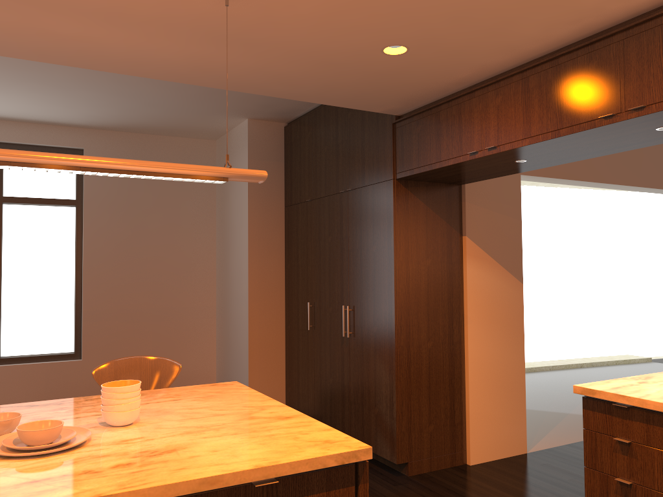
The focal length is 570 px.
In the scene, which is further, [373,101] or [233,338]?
[233,338]

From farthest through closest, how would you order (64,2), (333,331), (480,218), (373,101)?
(333,331) > (480,218) > (373,101) > (64,2)

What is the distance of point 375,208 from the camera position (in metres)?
4.34

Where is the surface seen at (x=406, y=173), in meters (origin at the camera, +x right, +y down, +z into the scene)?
(0.53, -0.53, 4.03)

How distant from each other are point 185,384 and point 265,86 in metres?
3.99

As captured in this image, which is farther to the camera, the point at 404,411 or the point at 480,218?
the point at 480,218

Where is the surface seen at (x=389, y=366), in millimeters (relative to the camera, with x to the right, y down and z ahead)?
(419, 855, 4154)

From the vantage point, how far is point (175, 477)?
1.54 m

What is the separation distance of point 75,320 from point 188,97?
2674 mm

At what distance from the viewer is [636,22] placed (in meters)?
2.52

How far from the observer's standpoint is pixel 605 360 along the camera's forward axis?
893cm

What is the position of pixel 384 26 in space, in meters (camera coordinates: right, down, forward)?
(0.25, -1.02, 2.64)

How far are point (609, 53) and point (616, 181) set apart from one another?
9.79 feet

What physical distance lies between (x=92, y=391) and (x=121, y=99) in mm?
2992

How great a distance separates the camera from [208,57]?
118 inches

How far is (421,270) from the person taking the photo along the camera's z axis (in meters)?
4.23

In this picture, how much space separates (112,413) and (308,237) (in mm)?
3431

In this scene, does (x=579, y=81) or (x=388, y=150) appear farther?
(x=388, y=150)

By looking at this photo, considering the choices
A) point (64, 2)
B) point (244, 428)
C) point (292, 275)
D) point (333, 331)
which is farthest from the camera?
point (292, 275)

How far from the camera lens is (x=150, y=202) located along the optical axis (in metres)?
6.27

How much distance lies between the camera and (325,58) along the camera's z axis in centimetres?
303

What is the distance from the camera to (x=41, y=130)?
5.82m

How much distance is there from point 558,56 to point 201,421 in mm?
2413
